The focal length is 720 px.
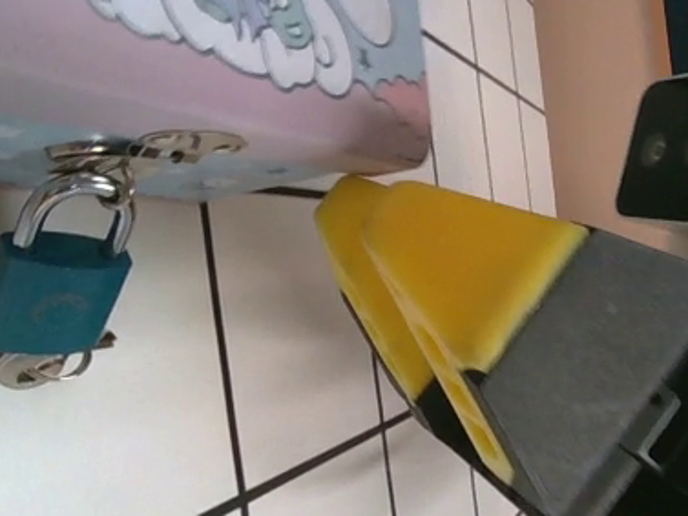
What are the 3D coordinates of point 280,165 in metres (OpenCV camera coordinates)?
(-0.014, -0.021, 0.170)

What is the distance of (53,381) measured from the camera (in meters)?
0.172

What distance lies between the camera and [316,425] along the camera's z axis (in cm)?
26.6

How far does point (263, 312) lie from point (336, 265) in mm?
63

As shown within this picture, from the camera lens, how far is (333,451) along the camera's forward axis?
272 mm

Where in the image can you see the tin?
(177, 39)

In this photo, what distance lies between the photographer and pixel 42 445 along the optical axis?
166 millimetres

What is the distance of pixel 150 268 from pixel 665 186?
5.67 inches

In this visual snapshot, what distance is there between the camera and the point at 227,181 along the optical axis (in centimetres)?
18.9

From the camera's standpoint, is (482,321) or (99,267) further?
(99,267)

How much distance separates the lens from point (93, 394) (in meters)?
0.181

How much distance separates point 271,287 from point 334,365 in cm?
4.9

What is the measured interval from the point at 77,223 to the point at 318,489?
133 mm

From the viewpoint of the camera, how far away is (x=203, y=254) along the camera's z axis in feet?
0.736

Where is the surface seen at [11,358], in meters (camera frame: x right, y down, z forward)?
(-0.072, 0.022, 0.160)

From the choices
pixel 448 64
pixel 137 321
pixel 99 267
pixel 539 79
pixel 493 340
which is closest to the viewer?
pixel 493 340

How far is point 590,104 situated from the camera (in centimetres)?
69.2

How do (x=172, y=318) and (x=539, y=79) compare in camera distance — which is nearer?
(x=172, y=318)
